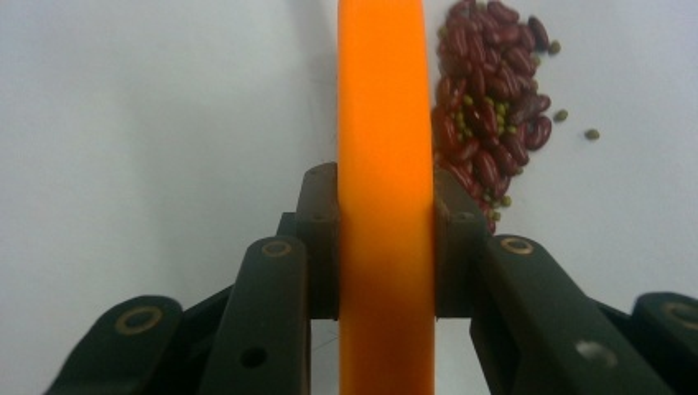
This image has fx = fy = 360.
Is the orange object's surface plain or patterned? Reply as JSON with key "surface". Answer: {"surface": "plain"}
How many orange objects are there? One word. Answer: One
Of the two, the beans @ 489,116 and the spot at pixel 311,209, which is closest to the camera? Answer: spot at pixel 311,209
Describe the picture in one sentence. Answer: A dark gripper holds a long orange object upright in the frame, with a pile of dark red beans and small green beans on a white surface behind it.
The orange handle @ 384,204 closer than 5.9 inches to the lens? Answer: yes
